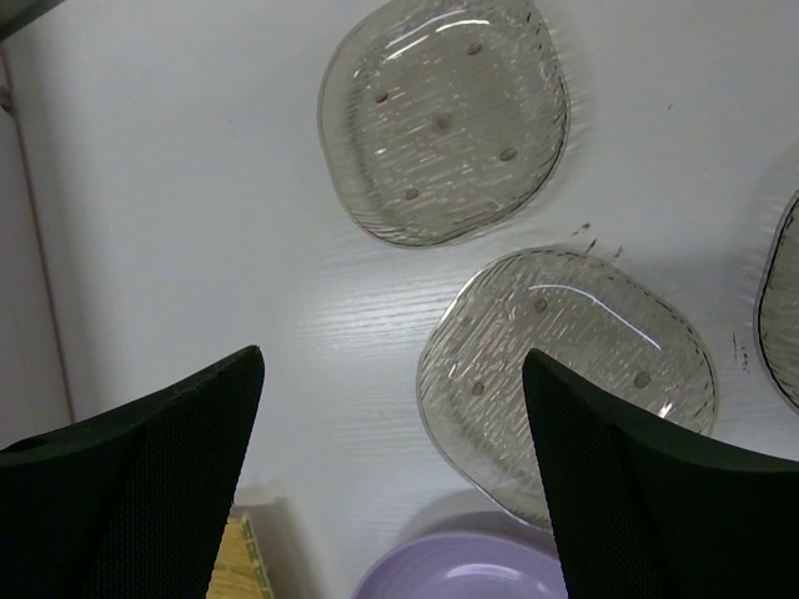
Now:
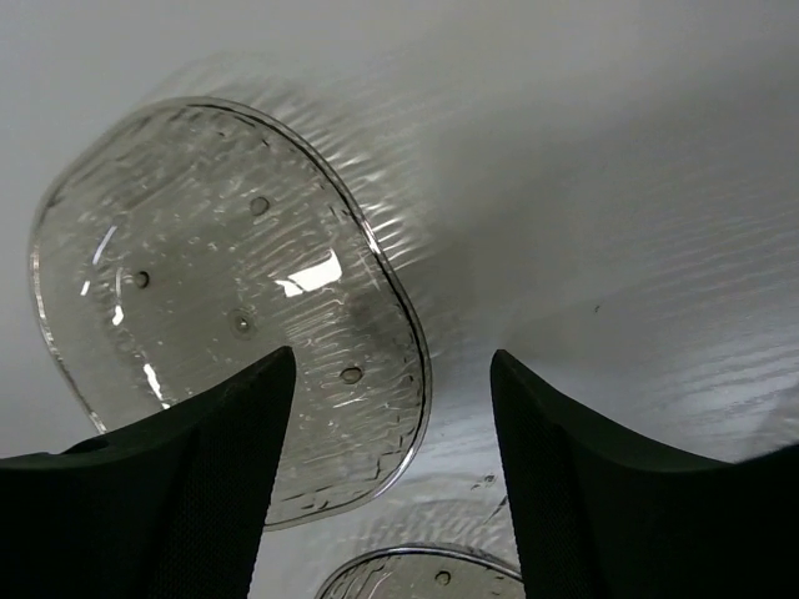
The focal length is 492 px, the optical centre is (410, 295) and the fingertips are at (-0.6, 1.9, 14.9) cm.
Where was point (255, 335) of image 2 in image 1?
[449, 129]
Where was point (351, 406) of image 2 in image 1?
[500, 182]
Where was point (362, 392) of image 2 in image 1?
[511, 171]
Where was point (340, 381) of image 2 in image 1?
[496, 163]
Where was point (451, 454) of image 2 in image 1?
[562, 210]
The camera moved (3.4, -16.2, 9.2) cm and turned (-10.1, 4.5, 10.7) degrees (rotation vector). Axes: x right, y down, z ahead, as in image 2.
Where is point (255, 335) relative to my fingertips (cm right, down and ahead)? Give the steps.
Same point in image 1: (449, 129)
Lens distortion: small
With the camera's turn undone = (449, 129) rotated by (10.1, -4.5, -10.7) degrees = (369, 25)
Disparity in y = 25 - 335 = -310 px
Pixels from centre = 25 - 295 = -270 px
Depth = (focal length · move down - pixels from centre · move ahead) / disparity = (492 · (-16.2) - (-270) · 9.2) / (-310) = (-7970.4 - (-2484)) / (-310) = -5486.4 / (-310) = 17.7 cm
Right of the camera = (x - centre x) · depth / focal length = (255 - 410) · 17.7 / 492 = -5.6 cm
Down from the camera = (y - centre y) · depth / focal length = (335 - 295) · 17.7 / 492 = 1.4 cm
Offset = (right, down, depth) - fingertips = (-5.6, 1.4, 17.7) - (-0.6, 1.9, 14.9) = (-5.0, -0.5, 2.8) cm
Between the fingers? no
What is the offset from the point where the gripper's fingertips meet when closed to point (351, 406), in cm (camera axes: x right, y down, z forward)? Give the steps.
Same point in image 1: (500, 182)
Lens distortion: small
With the camera's turn undone = (500, 182) rotated by (10.1, -4.5, -10.7) degrees = (433, 76)
Disparity in y = 76 - 406 = -330 px
Pixels from centre = 76 - 295 = -219 px
Depth = (focal length · move down - pixels from centre · move ahead) / disparity = (492 · (-16.2) - (-219) · 9.2) / (-330) = (-7970.4 - (-2014.8)) / (-330) = -5955.6 / (-330) = 18.0 cm
Right of the camera = (x - centre x) · depth / focal length = (351 - 410) · 18.0 / 492 = -2.2 cm
Down from the camera = (y - centre y) · depth / focal length = (406 - 295) · 18.0 / 492 = 4.1 cm
Offset = (right, down, depth) - fingertips = (-2.2, 4.1, 18.0) - (-0.6, 1.9, 14.9) = (-1.6, 2.2, 3.1) cm
Between the fingers? no
